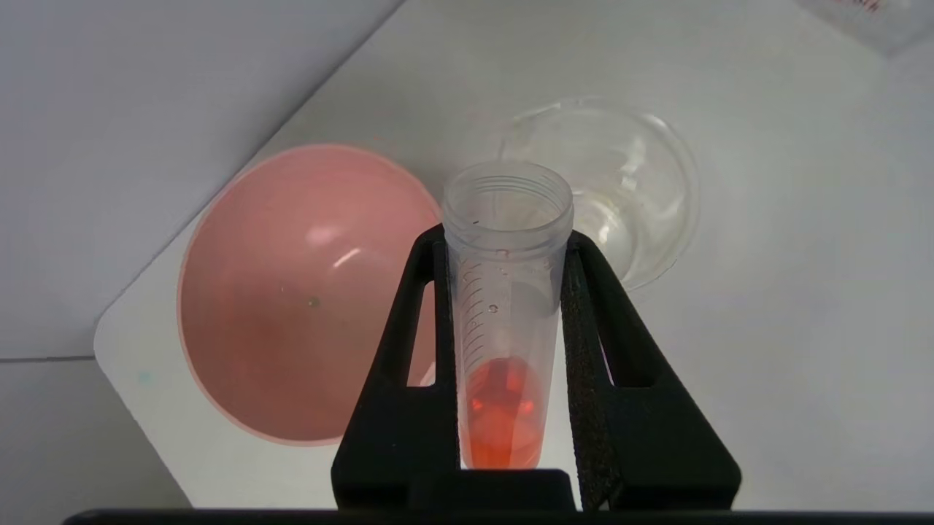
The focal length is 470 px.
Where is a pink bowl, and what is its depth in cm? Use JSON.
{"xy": [309, 228], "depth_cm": 28.8}
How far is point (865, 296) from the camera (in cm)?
25.4
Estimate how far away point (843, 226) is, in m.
0.262
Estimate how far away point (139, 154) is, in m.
0.269
